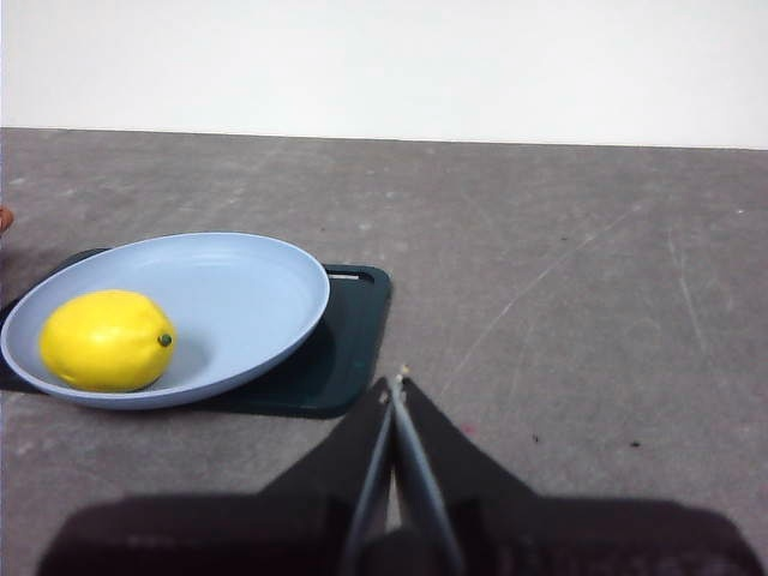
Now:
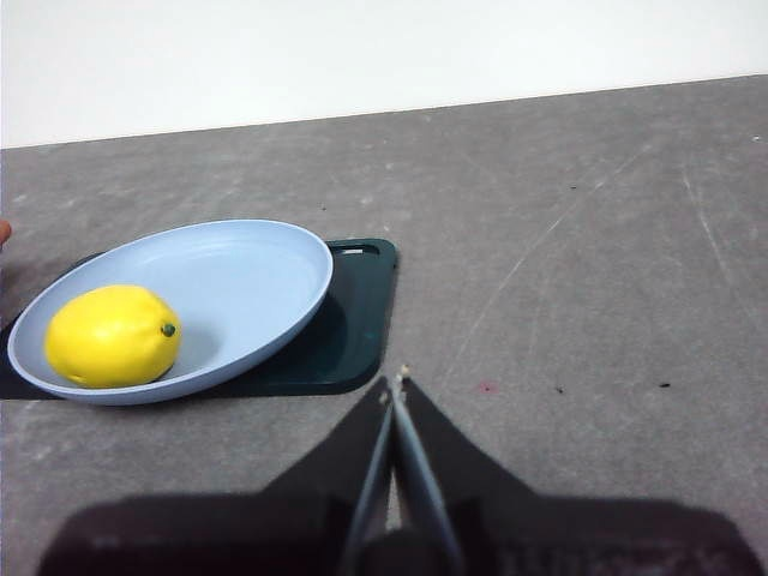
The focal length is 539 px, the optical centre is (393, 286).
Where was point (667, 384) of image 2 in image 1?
[637, 444]
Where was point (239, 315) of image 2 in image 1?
[231, 328]
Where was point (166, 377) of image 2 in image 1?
[154, 387]
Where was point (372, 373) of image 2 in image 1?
[357, 402]
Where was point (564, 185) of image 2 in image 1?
[556, 235]
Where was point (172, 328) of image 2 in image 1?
[168, 338]
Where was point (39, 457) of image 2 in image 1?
[19, 452]
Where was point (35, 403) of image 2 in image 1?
[19, 396]
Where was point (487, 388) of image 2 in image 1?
[468, 428]
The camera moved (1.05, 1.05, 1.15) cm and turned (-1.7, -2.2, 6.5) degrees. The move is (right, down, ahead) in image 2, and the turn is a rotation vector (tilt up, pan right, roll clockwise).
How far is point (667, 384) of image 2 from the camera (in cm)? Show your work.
Same point in image 1: (637, 444)
Lens distortion: small
Without the rotation = (637, 444) rotated by (1.7, 2.2, -6.5) degrees = (676, 400)
Parallax in y = 400 - 384 = 16 px
Pixels from centre = 400 - 286 = 114 px
Depth = (focal length × move down - pixels from centre × move ahead) / parallax = (539 × 1.05 - 114 × 1.15) / 16 = (565.95 - 131.1) / 16 = 434.85 / 16 = 27.2 cm
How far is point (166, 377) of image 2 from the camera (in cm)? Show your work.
Same point in image 1: (154, 387)
Lens distortion: small
Without the rotation = (154, 387) rotated by (1.7, 2.2, -6.5) degrees = (191, 394)
Parallax in x = 191 - 166 = 25 px
Pixels from centre = 191 - 393 = -202 px
Depth = (focal length × move right - pixels from centre × move ahead) / parallax = (539 × 1.05 - (-202) × 1.15) / 25 = (565.95 - (-232.3)) / 25 = 798.25 / 25 = 31.9 cm
